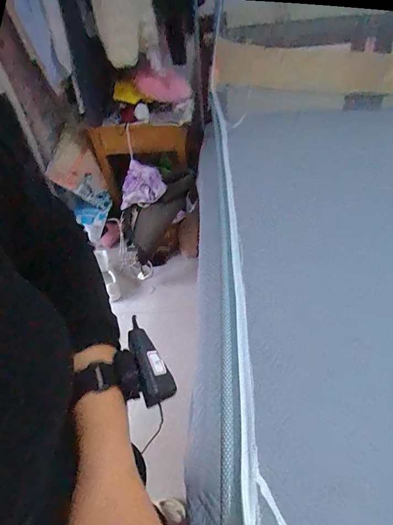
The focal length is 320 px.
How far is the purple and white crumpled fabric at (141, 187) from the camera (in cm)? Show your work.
Edge pixels: (133, 158), (133, 205)
Real size ≈ 25.3 cm
Size in pixels = 205 − 158 = 47 px
Distance from the camera = focal length × real size ÷ size in pixels = 320 × 25.3 ÷ 47 = 172.3 cm
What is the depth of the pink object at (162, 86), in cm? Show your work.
Edge pixels: (136, 87), (190, 85)
Real size ≈ 26.3 cm
Size in pixels = √((190 − 136)² + (87 − 85)²) = 54 px
Distance from the camera = focal length × real size ÷ size in pixels = 320 × 26.3 ÷ 54 = 155.9 cm
